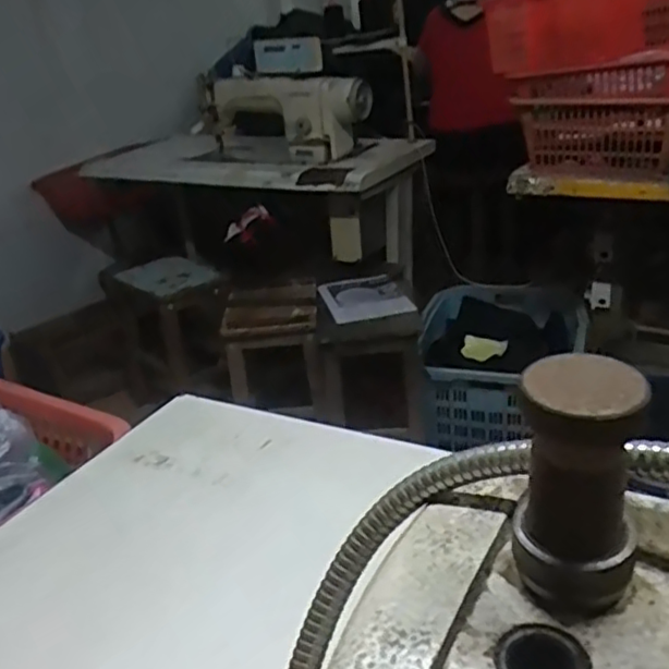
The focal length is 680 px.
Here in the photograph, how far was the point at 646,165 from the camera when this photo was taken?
1305 millimetres

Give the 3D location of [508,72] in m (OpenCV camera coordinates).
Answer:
(0.347, -0.523, 1.359)

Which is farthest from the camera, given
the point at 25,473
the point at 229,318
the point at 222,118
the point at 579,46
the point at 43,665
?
the point at 222,118

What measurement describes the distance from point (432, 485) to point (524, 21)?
1.42 meters

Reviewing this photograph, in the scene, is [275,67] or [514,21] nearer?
[514,21]

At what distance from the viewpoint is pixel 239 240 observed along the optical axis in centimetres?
189.9

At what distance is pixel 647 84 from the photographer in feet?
4.06

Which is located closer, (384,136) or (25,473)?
(25,473)

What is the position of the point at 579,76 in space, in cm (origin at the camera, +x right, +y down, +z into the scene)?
(46.4, -48.8, 129.0)

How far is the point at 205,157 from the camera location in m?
1.96

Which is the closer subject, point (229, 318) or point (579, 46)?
point (579, 46)

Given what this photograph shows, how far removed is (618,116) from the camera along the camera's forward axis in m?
1.29

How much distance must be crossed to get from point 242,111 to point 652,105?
3.272 ft

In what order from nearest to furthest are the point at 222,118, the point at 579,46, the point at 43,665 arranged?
the point at 43,665, the point at 579,46, the point at 222,118

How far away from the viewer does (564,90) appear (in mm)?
1310

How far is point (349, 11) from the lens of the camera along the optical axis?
2.50 metres

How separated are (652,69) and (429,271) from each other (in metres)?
1.02

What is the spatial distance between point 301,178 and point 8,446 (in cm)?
113.5

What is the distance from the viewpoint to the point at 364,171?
1.60 m

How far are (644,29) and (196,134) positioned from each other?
121.4cm

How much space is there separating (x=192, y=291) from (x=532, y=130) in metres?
0.95

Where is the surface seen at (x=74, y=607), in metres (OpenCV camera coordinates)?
(-0.158, 0.166, 0.414)

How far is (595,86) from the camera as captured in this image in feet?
4.20
